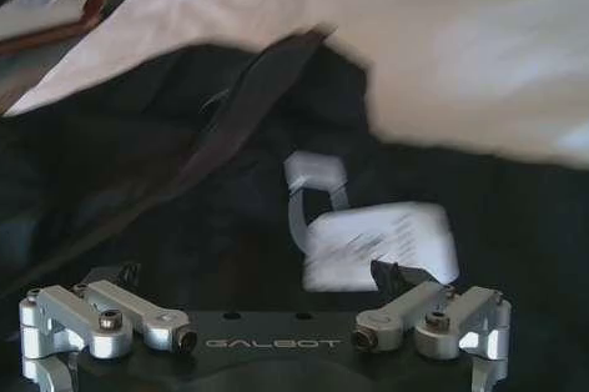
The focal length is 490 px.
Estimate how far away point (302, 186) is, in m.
0.369
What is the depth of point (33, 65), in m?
3.465
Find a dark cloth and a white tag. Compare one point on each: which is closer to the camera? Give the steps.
Dark cloth: at (26, 200), depth ~ 40.2 cm
White tag: at (406, 234), depth ~ 32.5 cm
Compare the depths: 32.5 < 40.2
Closer to the camera: white tag
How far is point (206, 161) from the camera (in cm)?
36.0
